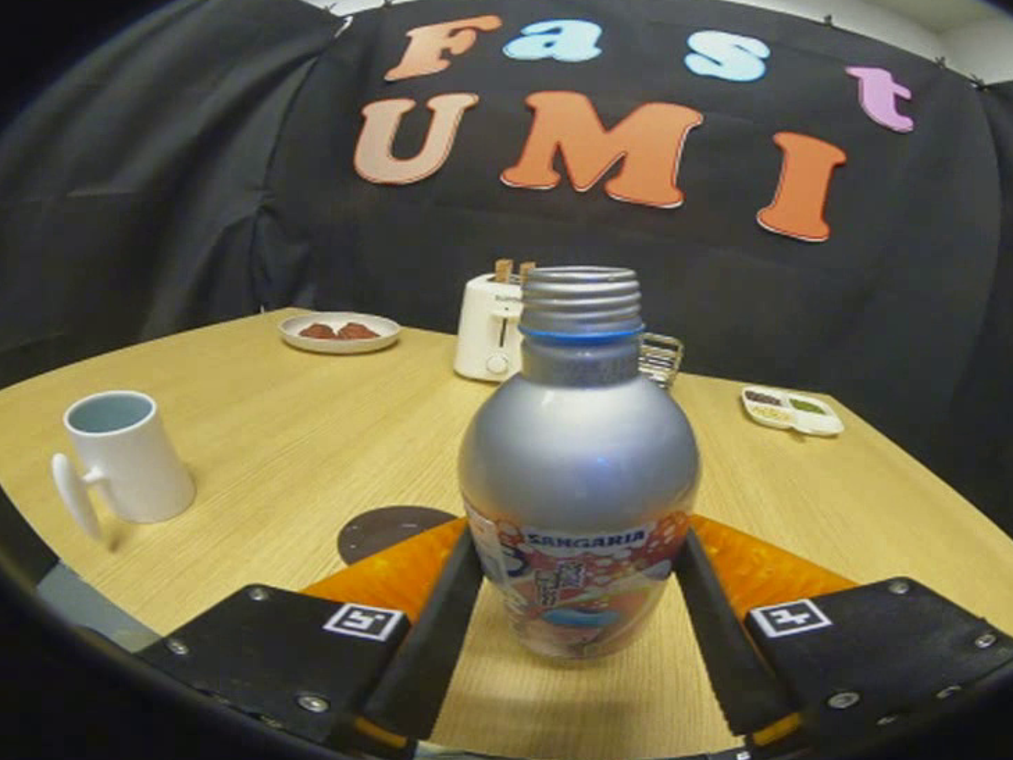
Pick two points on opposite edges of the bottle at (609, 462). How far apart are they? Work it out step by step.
True size ~ 6.4 cm
Opposite edges: (459, 462), (699, 462)
Apparent size = 699 - 459 = 240 px
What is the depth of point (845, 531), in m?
0.355
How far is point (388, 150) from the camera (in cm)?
94.0
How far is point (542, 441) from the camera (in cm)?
10.4
